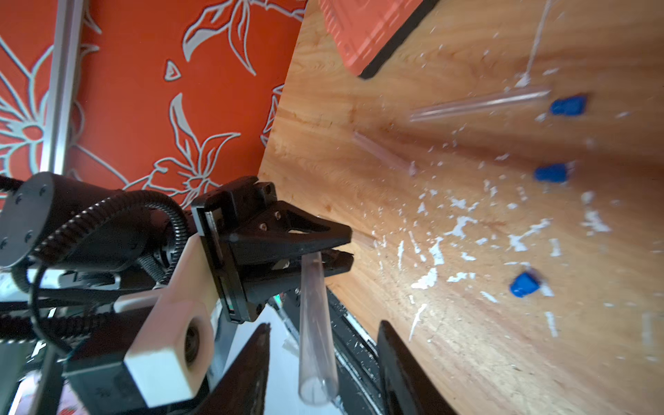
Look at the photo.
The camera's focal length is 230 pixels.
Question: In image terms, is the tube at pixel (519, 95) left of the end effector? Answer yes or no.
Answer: no

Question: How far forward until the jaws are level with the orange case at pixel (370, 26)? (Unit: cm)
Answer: 36.5 cm

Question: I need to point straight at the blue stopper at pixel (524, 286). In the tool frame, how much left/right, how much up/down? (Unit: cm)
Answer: 18.1 cm to the right and 7.0 cm down

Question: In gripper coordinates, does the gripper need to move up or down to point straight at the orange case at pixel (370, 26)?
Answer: up

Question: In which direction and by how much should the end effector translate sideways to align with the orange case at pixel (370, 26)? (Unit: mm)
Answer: 65 mm to the right

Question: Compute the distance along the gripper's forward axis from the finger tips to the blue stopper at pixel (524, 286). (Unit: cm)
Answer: 9.6 cm

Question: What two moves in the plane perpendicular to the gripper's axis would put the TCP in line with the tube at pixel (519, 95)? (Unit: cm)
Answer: 20.5 cm to the right and 7.2 cm up

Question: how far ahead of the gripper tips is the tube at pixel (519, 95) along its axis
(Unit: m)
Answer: 0.206 m

